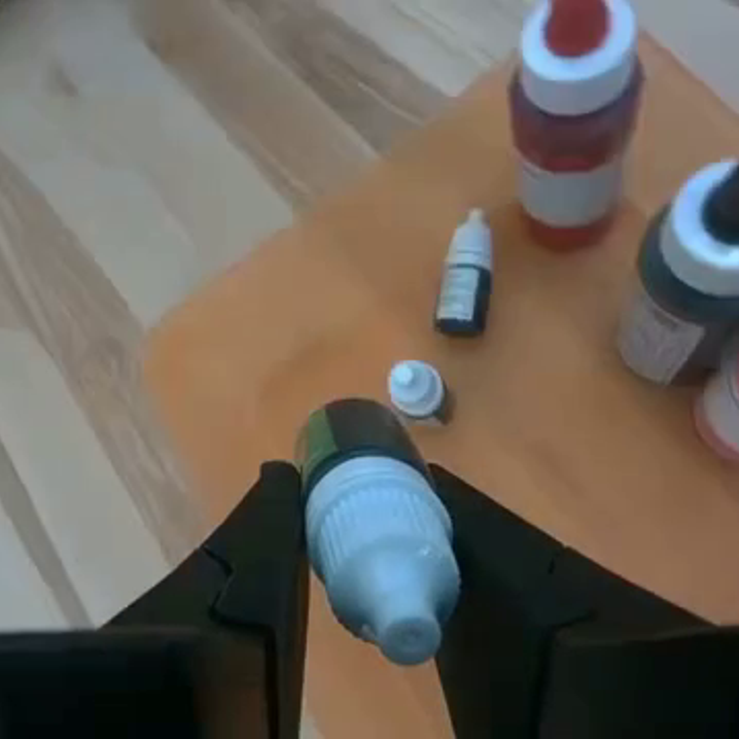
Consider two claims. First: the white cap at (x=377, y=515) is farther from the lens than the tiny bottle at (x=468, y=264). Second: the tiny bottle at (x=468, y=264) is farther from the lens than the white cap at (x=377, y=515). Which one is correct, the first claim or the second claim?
the second claim
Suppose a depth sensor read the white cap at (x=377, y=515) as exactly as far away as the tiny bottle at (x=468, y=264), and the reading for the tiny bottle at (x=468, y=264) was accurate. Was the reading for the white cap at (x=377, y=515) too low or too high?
too high
